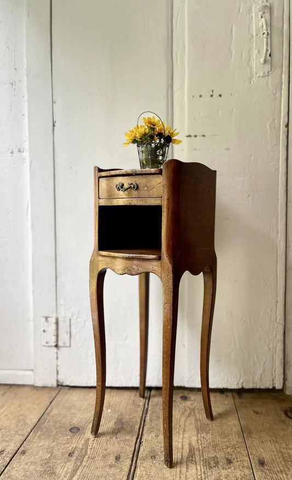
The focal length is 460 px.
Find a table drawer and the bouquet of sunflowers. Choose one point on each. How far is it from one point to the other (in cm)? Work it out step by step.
Table drawer: pixel (137, 192), depth: about 100.4 cm
Bouquet of sunflowers: pixel (152, 141), depth: about 107.4 cm
Difference across the image: about 13.0 cm
Depth difference = 107.4 - 100.4 = 7.0 cm
Straight-line distance = sqrt(difference across the image^2 + depth difference^2) = sqrt(13.0^2 + 7.0^2) = 14.8 cm
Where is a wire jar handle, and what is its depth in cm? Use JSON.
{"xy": [154, 113], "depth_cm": 129.5}
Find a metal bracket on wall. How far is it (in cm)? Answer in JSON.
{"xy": [55, 332], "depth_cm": 135.2}
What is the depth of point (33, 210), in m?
1.345
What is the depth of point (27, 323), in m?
1.384
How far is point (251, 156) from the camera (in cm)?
129.5
